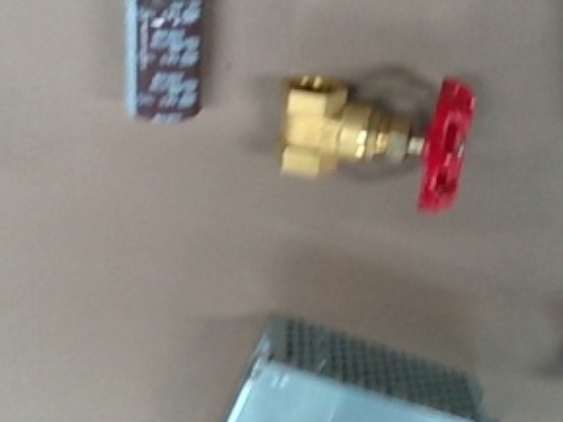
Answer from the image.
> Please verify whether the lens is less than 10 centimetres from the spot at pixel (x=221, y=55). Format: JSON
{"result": false}
